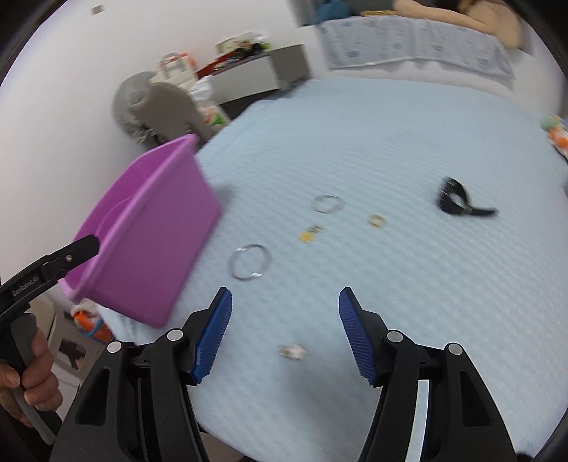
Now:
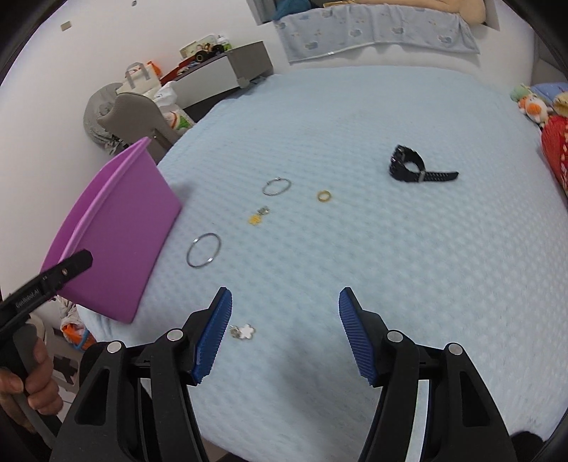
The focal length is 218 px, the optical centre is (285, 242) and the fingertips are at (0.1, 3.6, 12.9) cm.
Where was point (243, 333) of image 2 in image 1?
[293, 353]
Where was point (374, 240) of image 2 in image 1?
[423, 271]
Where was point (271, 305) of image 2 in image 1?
[324, 328]
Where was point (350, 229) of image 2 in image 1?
[402, 258]
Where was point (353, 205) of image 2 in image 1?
[404, 234]
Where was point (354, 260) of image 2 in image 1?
[404, 289]
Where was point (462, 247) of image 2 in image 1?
[495, 284]
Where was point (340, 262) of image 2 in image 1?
[392, 290]
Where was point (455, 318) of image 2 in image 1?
[483, 348]
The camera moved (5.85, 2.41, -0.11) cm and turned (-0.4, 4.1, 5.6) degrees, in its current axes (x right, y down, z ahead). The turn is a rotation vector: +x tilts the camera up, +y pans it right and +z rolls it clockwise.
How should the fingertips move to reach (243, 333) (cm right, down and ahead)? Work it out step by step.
In image 1: (293, 353)
Lens distortion: too large to triangulate
Depth by eye ≈ 25.4 cm
Right of the camera ≈ -5.4 cm
Down from the camera ≈ 11.4 cm
Offset = (right, down, depth) - fingertips = (-5.4, 11.4, 25.4) - (0.1, 3.6, 12.9) = (-5.5, 7.8, 12.5) cm
Between the fingers? no
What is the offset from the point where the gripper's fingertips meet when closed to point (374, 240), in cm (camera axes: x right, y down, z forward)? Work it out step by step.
In image 1: (423, 271)
Lens distortion: too large to triangulate
Depth by eye ≈ 27.7 cm
Right of the camera ≈ 11.9 cm
Down from the camera ≈ -0.2 cm
Offset = (right, down, depth) - fingertips = (11.9, -0.2, 27.7) - (0.1, 3.6, 12.9) = (11.8, -3.8, 14.8) cm
Between the fingers? no
